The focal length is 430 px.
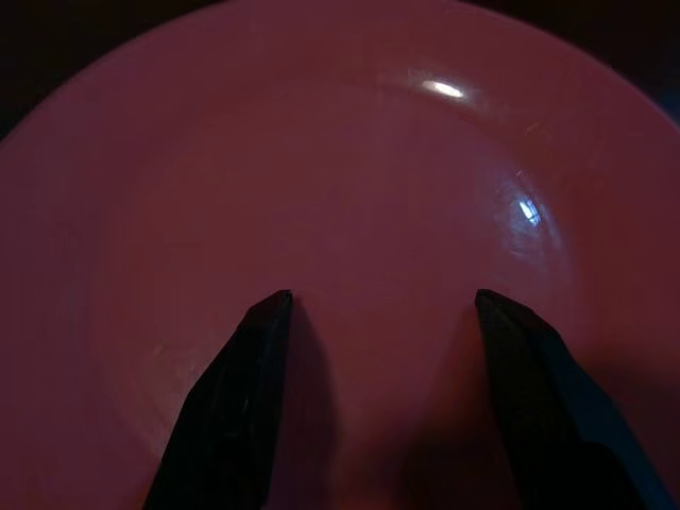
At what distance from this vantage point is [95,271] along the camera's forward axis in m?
0.110

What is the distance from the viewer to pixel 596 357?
10.6cm

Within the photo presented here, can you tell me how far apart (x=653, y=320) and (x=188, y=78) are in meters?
0.140

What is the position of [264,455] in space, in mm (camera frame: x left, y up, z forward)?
(13, -36, 75)

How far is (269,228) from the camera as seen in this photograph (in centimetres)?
11.6

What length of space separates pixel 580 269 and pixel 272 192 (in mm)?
86

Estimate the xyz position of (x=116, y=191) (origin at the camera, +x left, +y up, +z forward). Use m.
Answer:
(0.062, 0.016, 0.118)

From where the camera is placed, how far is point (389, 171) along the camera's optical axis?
12.4cm

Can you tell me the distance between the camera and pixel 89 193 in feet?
0.380

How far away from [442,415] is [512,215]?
0.058 m

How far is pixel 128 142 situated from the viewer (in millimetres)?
122

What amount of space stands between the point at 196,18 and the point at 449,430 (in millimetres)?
131

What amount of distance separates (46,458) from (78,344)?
0.024m

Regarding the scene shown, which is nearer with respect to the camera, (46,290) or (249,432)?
(249,432)

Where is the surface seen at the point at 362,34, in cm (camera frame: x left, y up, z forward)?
(-0.7, 6.5, 13.0)

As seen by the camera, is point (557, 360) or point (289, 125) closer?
point (557, 360)

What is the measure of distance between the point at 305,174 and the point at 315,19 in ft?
0.160

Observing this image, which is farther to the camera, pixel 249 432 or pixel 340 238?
pixel 340 238

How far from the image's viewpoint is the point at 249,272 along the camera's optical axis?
111 mm

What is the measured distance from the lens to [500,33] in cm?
12.6

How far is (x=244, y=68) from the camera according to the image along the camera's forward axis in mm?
129
